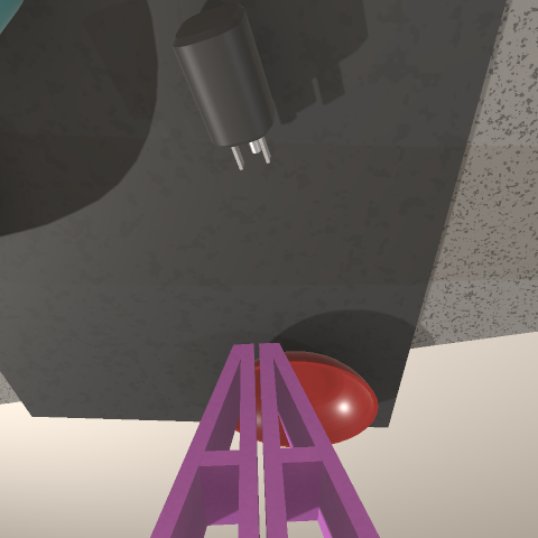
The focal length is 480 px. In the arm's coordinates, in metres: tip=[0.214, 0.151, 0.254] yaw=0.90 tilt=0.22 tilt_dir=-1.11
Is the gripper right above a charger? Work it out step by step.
Charger: pixel (226, 77)
Going straight down, the gripper lands at: (279, 78)
Error right in the image ~ -0.018 m
Error up in the image ~ 0.014 m
Image right, in the arm's axes = (cos(yaw), sin(yaw)) = (cos(0.90), sin(0.90)) = (0.622, 0.783)
Image up, in the arm's axes = (-sin(yaw), cos(yaw)) = (-0.783, 0.622)
Move = error right * image right + error up * image up = -0.018 * (0.622, 0.783) + 0.014 * (-0.783, 0.622) = (-0.022, -0.005) m
Target = tip + move = (0.214, 0.151) + (-0.022, -0.005) = (0.192, 0.146) m
Distance to move = sqrt((-0.022)**2 + (-0.005)**2) = 0.023 m
Lined up (within 0.02 m)? 0.023 >= 0.02, so no
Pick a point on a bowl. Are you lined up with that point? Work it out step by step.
Bowl: pixel (326, 396)
Going straight down, the gripper lands at: (279, 78)
Error right in the image ~ 0.039 m
Error up in the image ~ -0.246 m
Image right, in the arm's axes = (cos(yaw), sin(yaw)) = (cos(0.90), sin(0.90)) = (0.622, 0.783)
Image up, in the arm's axes = (-sin(yaw), cos(yaw)) = (-0.783, 0.622)
Move = error right * image right + error up * image up = 0.039 * (0.622, 0.783) + (-0.246) * (-0.783, 0.622) = (0.217, -0.122) m
Target = tip + move = (0.214, 0.151) + (0.217, -0.122) = (0.431, 0.029) m
Distance to move = sqrt(0.217**2 + (-0.122)**2) = 0.249 m
Lined up (within 0.02 m)? 0.249 >= 0.02, so no
